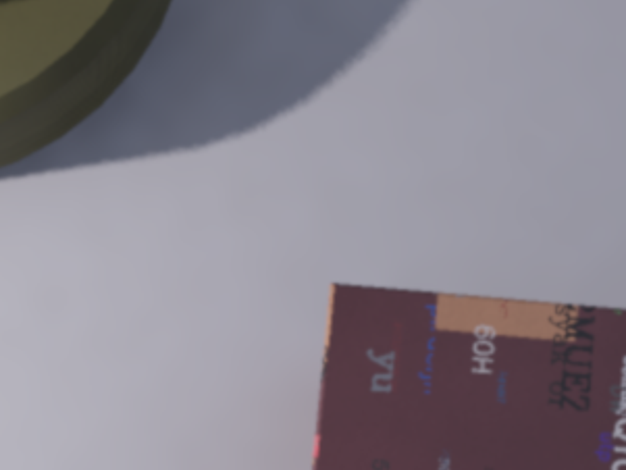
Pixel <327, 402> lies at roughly 46.5 centimetres from the camera.
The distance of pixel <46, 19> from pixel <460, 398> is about 12.7 centimetres.
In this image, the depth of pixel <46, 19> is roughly 51.5 centimetres.
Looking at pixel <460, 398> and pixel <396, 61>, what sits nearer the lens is pixel <460, 398>.
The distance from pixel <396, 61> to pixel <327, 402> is 11.0 centimetres.
